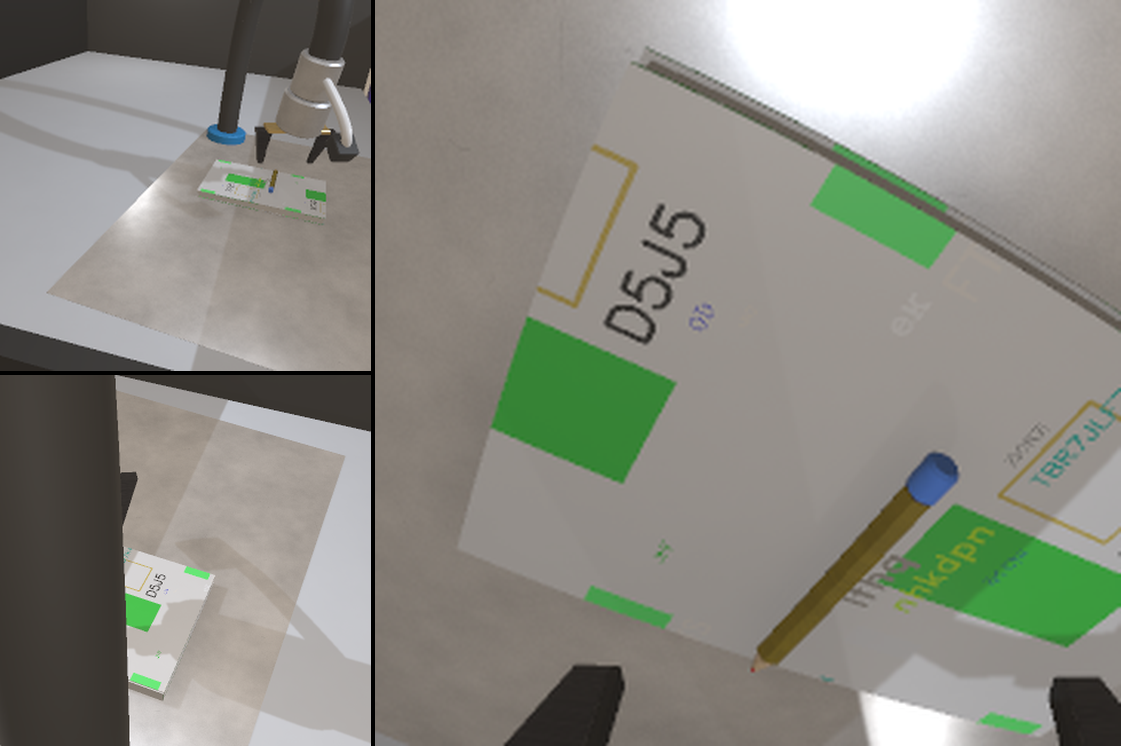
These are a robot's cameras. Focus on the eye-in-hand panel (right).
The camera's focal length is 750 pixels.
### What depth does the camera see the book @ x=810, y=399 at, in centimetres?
Around 15.7 cm.

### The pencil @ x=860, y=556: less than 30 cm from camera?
yes

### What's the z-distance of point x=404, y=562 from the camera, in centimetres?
Roughly 22.8 cm.

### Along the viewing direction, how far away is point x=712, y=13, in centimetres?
Roughly 12.4 cm.

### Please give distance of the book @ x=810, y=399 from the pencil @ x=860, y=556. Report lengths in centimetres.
~4.3 cm

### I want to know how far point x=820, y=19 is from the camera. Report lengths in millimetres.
Looks like 123 mm.

